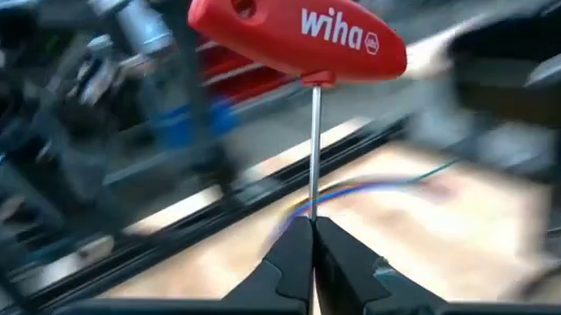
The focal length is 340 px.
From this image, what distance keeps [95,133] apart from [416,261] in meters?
0.40

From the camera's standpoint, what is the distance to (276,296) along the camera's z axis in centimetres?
5.7

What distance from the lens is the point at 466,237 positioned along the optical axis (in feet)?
1.45

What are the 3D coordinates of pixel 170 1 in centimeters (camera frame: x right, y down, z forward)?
(-16.9, -24.0, 52.6)

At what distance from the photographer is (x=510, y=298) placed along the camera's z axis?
0.35 m

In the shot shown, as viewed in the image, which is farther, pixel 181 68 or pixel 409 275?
pixel 181 68

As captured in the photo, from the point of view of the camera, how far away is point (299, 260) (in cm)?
7.1

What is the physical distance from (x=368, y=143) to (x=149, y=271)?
49.5cm

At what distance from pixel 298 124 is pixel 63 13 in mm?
2857

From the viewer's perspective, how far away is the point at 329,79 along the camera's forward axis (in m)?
0.10

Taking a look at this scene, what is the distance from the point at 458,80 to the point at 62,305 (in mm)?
632

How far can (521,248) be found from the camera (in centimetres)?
40.4

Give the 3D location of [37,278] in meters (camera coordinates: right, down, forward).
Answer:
(-0.390, 0.194, 0.528)

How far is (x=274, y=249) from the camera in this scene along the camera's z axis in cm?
7.7

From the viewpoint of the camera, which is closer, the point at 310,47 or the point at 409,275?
the point at 310,47

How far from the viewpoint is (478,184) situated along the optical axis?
530mm

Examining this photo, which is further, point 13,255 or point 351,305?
point 13,255

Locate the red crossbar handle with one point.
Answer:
(256, 17)
